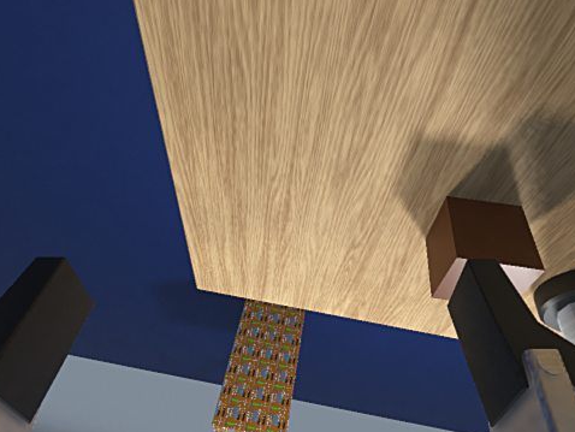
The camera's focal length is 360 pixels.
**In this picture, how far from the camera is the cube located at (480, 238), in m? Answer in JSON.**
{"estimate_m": 0.233}

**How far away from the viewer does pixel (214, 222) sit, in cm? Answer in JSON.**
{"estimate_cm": 33.2}

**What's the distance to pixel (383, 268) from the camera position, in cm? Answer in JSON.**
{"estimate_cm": 34.2}

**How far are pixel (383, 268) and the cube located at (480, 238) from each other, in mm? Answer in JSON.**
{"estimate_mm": 120}

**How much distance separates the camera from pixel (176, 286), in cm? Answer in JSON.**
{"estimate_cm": 260.1}

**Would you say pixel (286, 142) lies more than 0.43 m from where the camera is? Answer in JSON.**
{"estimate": false}

